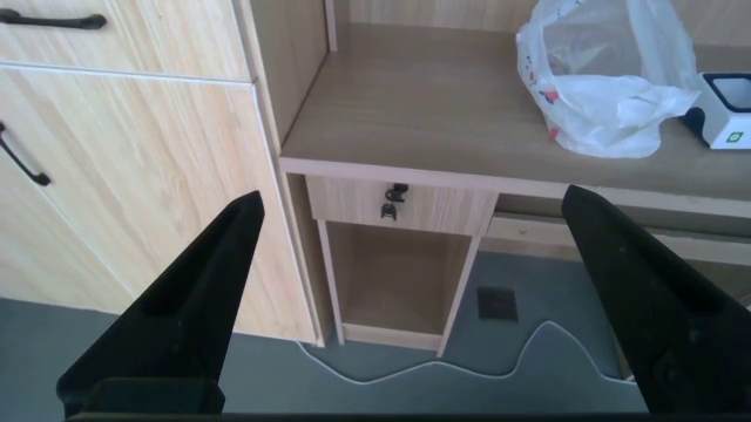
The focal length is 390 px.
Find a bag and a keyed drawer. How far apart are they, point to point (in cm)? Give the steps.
Bag: at (606, 63), depth: about 60.8 cm
Keyed drawer: at (444, 210), depth: about 58.5 cm
Difference in the image plane: about 34.7 cm
Depth difference = 60.8 - 58.5 = 2.3 cm
Straight-line distance = sqrt(difference in the image plane^2 + depth difference^2) = sqrt(34.7^2 + 2.3^2) = 34.8 cm
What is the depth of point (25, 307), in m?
1.03
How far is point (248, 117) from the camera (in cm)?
48.6
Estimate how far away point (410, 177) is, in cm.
52.6
